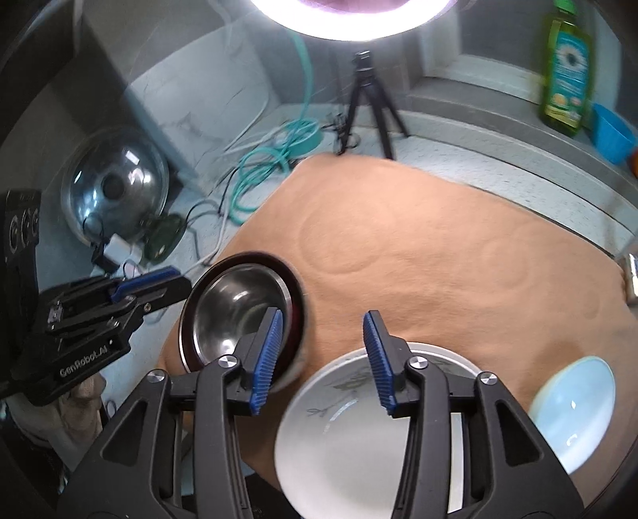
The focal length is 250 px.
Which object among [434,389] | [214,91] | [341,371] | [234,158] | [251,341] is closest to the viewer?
[434,389]

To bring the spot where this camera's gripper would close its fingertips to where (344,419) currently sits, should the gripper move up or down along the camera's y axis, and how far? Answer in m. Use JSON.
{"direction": "down", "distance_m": 0.110}

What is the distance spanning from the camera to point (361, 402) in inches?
7.14

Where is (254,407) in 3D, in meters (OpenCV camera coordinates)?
(-0.021, 0.049, 0.066)

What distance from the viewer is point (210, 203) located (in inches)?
19.42

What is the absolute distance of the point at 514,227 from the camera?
22.8 cm

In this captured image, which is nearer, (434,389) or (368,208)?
(434,389)

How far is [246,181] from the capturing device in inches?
17.29

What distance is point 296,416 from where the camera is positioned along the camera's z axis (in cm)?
16.5

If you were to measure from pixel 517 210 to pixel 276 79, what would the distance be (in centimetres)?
57.8

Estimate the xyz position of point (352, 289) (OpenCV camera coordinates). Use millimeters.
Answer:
(35, 39, 259)

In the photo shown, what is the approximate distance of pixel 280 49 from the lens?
0.401m

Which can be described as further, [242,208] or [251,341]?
[242,208]

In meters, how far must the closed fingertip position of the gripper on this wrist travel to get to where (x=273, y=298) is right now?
0.102

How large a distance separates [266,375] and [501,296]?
0.236 meters

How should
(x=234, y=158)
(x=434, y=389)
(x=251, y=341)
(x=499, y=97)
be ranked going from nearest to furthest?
(x=434, y=389) < (x=251, y=341) < (x=499, y=97) < (x=234, y=158)

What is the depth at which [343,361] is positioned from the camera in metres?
0.198

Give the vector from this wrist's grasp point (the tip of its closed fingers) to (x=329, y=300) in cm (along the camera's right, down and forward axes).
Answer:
(0.9, 1.4, 13.2)

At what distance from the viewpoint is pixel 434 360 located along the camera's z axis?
15.2cm

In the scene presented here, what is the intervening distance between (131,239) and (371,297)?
0.585 meters

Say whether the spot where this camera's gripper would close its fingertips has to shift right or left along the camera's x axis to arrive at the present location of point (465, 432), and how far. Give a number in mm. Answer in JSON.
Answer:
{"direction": "right", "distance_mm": 49}

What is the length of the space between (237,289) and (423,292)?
0.187 meters

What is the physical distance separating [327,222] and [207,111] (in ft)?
1.262

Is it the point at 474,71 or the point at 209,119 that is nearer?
the point at 474,71

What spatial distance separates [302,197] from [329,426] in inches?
11.54

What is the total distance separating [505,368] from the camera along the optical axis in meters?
0.163

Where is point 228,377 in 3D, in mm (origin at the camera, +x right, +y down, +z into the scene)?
(-31, 41, 71)
